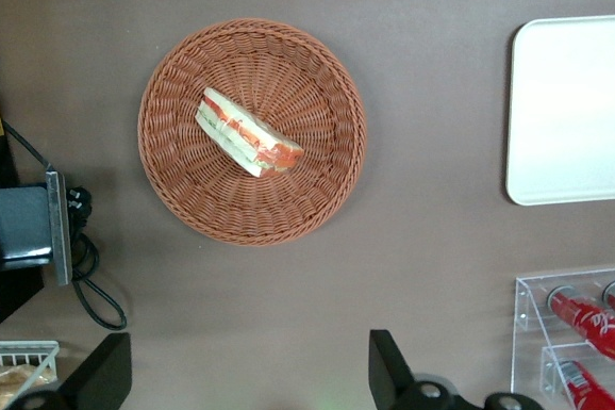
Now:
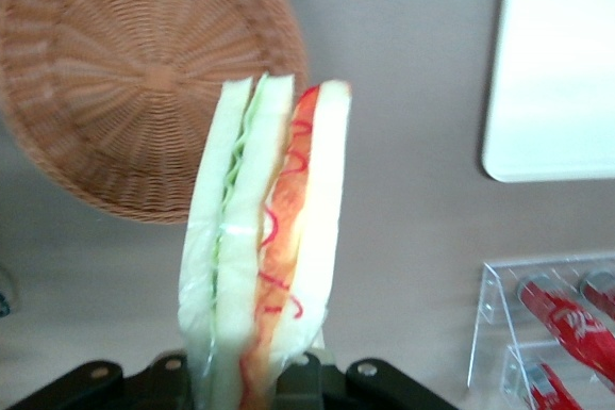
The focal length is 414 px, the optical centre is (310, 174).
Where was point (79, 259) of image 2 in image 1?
[182, 280]
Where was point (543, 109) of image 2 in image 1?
[552, 145]
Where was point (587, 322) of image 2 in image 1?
[609, 321]
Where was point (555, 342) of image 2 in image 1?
[584, 343]
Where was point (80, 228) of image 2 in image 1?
[185, 254]
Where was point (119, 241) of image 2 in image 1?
[215, 264]
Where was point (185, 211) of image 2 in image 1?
[272, 235]
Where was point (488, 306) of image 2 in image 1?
[523, 315]
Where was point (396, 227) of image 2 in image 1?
[438, 247]
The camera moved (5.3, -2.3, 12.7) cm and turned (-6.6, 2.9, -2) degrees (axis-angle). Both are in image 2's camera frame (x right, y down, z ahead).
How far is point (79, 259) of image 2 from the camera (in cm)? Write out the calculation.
Same point in image 1: (182, 280)
Lens distortion: small
Without the rotation = (182, 280) rotated by (6.6, -2.9, 2) degrees = (159, 227)
Disparity in x = 159 − 79 = 80 px
Pixels from centre = 159 − 310 = -151 px
Depth = (focal length × move right − pixels from centre × move ahead) / disparity = (414 × 5.3 − (-151) × 12.7) / 80 = (2194.2 − (-1917.7)) / 80 = 4111.9 / 80 = 51.4 cm
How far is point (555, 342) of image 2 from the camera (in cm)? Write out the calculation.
Same point in image 1: (584, 343)
Lens distortion: small
Without the rotation = (584, 343) rotated by (6.6, -2.9, 2) degrees = (540, 294)
Disparity in y = 294 − 342 = -48 px
Pixels from centre = 294 − 174 = 120 px
Depth = (focal length × move down − pixels from centre × move ahead) / disparity = (414 × (-2.3) − 120 × 12.7) / (-48) = (-952.2 − 1524) / (-48) = -2476.2 / (-48) = 51.6 cm
